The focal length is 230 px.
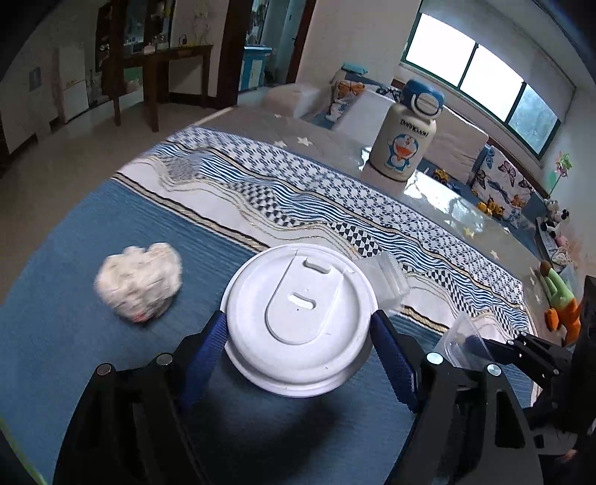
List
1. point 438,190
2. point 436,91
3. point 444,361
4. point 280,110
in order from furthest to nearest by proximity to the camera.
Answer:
1. point 280,110
2. point 438,190
3. point 436,91
4. point 444,361

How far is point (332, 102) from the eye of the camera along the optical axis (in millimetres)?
1404

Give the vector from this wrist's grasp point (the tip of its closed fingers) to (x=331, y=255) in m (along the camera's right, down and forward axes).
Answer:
(0.021, -0.034, 0.004)

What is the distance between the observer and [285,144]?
0.340 meters

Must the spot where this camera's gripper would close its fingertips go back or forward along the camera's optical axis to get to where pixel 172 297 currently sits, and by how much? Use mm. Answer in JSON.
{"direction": "forward", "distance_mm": 26}

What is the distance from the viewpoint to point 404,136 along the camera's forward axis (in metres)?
0.286

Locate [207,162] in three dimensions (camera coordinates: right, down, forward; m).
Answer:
(-0.113, -0.115, 0.258)

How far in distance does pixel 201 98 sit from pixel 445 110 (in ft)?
7.831

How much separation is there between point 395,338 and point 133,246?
21.5 centimetres

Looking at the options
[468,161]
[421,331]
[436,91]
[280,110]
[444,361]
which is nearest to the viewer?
[444,361]

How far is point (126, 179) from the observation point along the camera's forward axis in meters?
0.218

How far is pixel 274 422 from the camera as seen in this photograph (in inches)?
4.74

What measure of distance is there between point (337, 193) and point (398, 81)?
1.911m

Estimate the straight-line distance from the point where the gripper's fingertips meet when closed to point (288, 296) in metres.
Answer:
0.019

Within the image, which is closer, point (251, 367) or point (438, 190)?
point (251, 367)

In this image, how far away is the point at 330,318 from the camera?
11.3 centimetres

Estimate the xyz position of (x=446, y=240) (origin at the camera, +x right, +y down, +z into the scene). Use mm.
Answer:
(205, -18, 267)

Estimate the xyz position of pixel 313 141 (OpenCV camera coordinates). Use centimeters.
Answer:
(2.9, -19.7, 37.0)

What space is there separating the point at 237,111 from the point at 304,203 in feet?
1.074

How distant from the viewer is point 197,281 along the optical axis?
0.170 m

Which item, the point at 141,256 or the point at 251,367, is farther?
the point at 141,256

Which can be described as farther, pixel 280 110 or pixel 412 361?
pixel 280 110

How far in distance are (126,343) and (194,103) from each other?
283.8cm

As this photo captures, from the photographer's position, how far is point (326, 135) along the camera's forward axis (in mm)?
403

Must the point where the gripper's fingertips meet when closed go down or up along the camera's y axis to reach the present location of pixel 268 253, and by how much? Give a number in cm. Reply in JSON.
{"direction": "up", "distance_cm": 3.5}

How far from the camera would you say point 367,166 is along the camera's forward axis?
1.161ft

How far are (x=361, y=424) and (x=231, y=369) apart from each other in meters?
0.101
